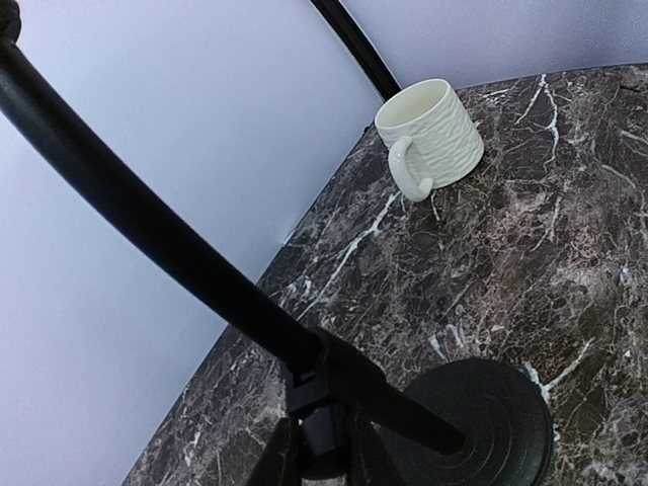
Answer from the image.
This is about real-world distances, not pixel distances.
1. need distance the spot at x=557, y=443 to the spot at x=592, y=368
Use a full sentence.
Between the spot at x=557, y=443 and the spot at x=592, y=368, the distance is 50 millimeters.
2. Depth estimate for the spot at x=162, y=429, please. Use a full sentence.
In this image, the depth of the spot at x=162, y=429 is roughly 380 millimeters.
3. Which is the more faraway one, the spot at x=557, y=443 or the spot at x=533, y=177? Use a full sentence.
Of the spot at x=557, y=443 and the spot at x=533, y=177, the camera is farther from the spot at x=533, y=177.
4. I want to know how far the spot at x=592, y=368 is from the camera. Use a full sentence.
The distance between the camera and the spot at x=592, y=368 comes out to 153 millimeters.
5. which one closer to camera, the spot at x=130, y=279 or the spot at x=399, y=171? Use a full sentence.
Depth-wise, of the spot at x=130, y=279 and the spot at x=399, y=171, the nearer is the spot at x=399, y=171.
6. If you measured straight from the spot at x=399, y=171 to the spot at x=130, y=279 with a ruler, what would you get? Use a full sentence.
Measured in 3D, the distance from the spot at x=399, y=171 to the spot at x=130, y=279 is 343 millimeters.
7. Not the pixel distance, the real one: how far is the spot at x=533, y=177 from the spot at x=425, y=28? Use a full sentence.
The Euclidean distance from the spot at x=533, y=177 to the spot at x=425, y=28 measures 358 millimeters.
